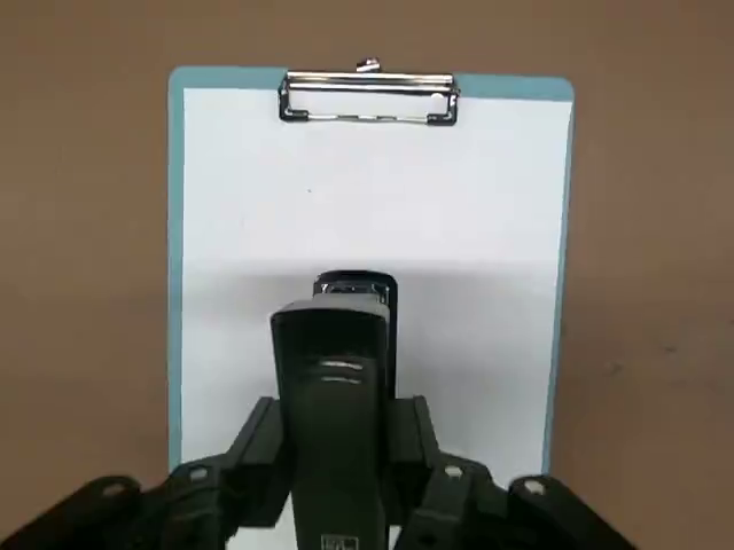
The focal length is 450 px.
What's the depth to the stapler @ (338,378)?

about 0.120 m

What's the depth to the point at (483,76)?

about 0.239 m

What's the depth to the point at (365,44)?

about 0.240 m

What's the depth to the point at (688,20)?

about 0.237 m

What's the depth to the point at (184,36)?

about 0.242 m

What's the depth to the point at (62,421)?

about 0.259 m

